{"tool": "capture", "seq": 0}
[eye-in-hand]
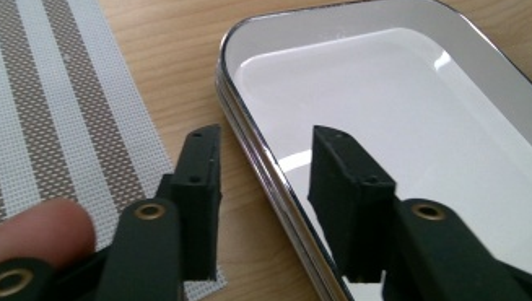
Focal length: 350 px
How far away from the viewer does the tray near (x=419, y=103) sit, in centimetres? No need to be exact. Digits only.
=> 20
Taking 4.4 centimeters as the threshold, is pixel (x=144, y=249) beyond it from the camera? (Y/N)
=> Y
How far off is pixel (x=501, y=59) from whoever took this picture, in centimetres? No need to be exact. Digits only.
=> 20
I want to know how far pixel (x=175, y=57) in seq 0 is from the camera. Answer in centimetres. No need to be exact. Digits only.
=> 17
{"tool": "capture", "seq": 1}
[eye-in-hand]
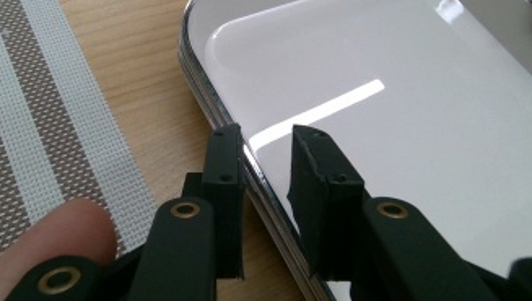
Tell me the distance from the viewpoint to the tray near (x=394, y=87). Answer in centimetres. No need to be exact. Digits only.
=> 17
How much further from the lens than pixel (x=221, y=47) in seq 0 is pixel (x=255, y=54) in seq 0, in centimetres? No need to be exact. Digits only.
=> 4
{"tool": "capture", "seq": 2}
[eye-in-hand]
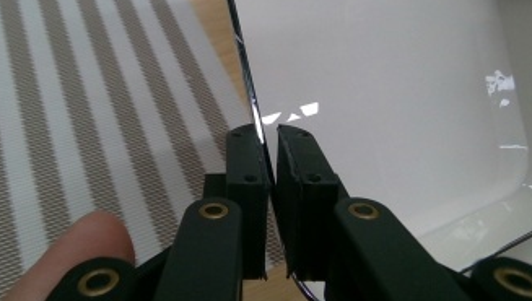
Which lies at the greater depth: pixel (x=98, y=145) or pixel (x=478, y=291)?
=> pixel (x=98, y=145)
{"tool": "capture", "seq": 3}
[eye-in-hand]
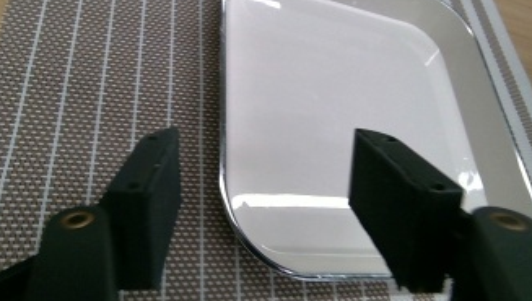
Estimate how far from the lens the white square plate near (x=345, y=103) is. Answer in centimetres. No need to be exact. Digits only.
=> 17
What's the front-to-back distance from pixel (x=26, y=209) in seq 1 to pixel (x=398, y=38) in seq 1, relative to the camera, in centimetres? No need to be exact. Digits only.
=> 8
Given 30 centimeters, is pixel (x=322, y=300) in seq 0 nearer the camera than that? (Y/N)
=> Y
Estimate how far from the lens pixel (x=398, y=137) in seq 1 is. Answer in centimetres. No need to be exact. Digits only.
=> 16
